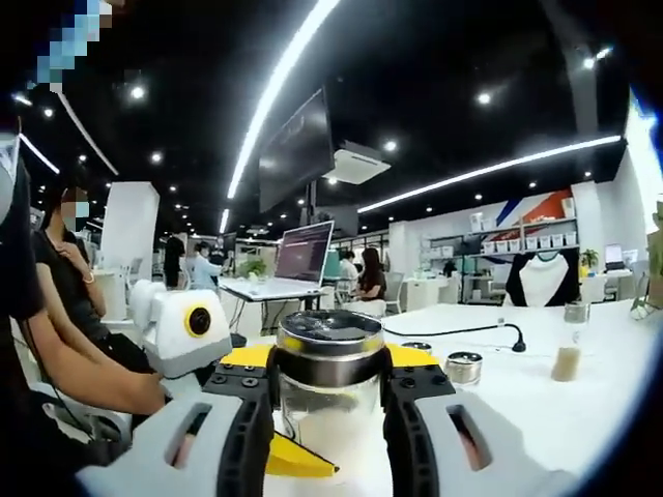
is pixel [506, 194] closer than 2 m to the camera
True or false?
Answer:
False.
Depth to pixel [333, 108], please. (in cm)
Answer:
230.3 cm.
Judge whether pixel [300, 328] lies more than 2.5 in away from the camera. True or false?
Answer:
True.
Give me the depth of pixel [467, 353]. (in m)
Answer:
0.191 m.
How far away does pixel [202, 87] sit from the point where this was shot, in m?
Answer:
1.638 m.
